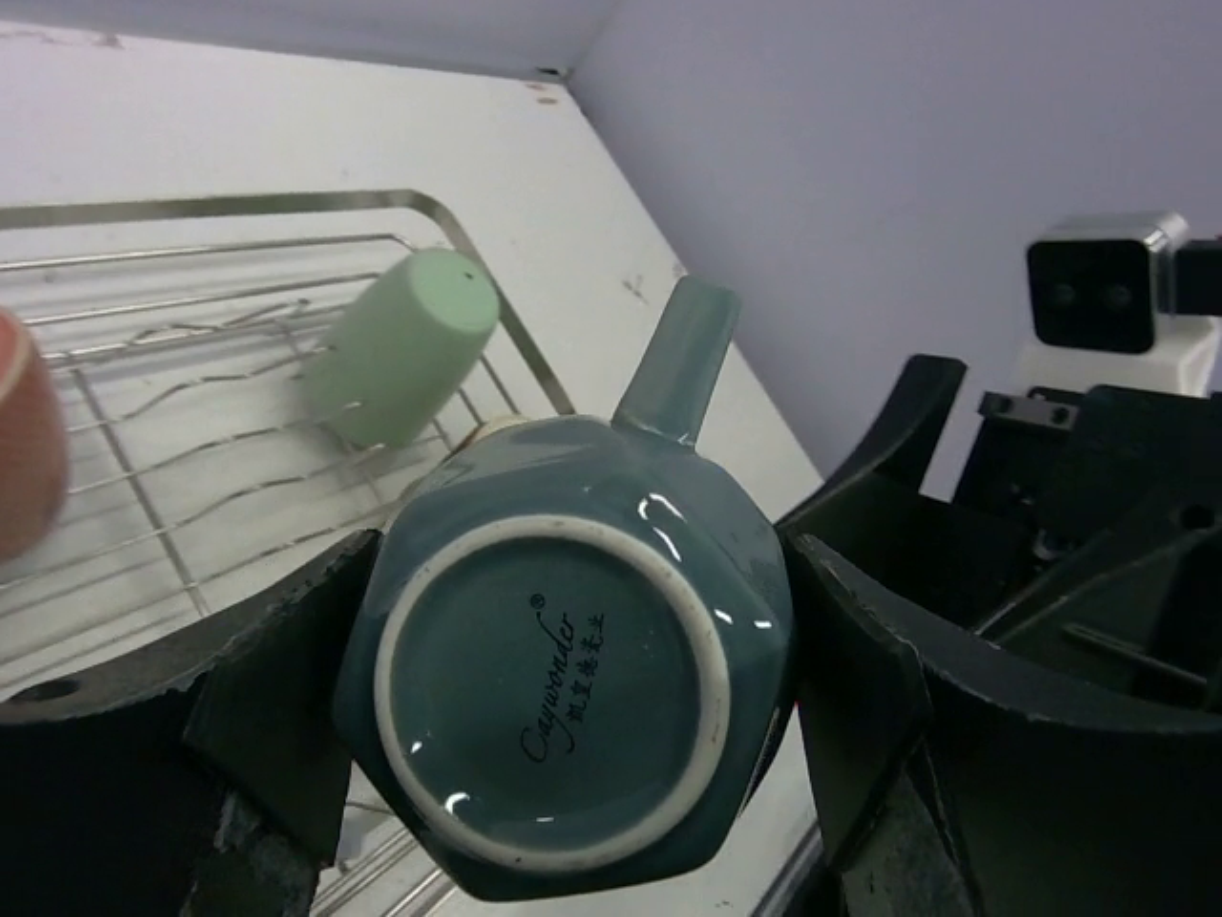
Measure the width of the mint green cup from the image.
1: 32 millimetres 2: 69 millimetres
2
Longest visible extent of the mint green cup?
1: 492 millimetres 2: 245 millimetres 3: 122 millimetres
3
Calculate the distance from the dish rack at (191, 207) to the grey-blue mug at (564, 667).
1: 715 millimetres 2: 1553 millimetres 3: 330 millimetres
3
In this picture, how far from the camera is the mint green cup?
1: 103 millimetres 2: 691 millimetres 3: 194 millimetres 4: 366 millimetres
4
